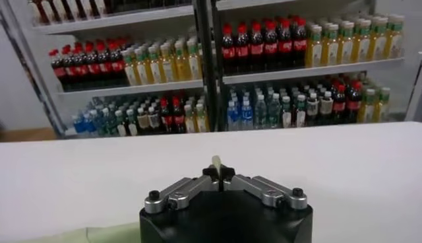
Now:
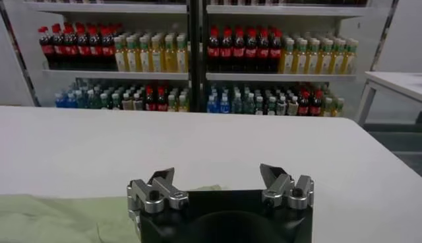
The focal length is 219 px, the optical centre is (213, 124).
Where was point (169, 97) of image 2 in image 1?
[185, 107]
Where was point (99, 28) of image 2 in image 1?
[108, 43]
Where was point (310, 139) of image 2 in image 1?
[372, 162]
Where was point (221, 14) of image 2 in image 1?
[233, 10]
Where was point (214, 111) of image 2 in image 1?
[235, 120]
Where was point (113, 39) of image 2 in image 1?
[122, 53]
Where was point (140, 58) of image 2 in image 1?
[150, 69]
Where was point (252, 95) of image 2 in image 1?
[277, 95]
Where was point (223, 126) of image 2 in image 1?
[246, 150]
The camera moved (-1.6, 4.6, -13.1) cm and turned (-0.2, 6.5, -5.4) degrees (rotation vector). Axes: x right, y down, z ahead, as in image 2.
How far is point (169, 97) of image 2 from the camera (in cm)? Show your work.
Same point in image 1: (185, 107)
Lens distortion: small
With the camera's turn undone = (185, 107) rotated by (0.2, -6.5, 5.4) degrees = (161, 102)
Parallax in x = 161 - 169 = -8 px, too small to triangulate
Depth ≈ 136.9 cm
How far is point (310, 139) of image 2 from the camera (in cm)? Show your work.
Same point in image 1: (372, 162)
Lens distortion: small
With the camera's turn undone = (372, 162) rotated by (0.2, -6.5, 5.4) degrees = (333, 171)
Parallax in y = 171 - 139 = 32 px
Pixels from centre = 171 - 124 = 47 px
Depth = (focal length * move down - pixels from centre * move ahead) / parallax = (219 * 4.6 - 47 * (-13.1)) / 32 = (1007.4 - (-615.7)) / 32 = 1623.1 / 32 = 50.7 cm
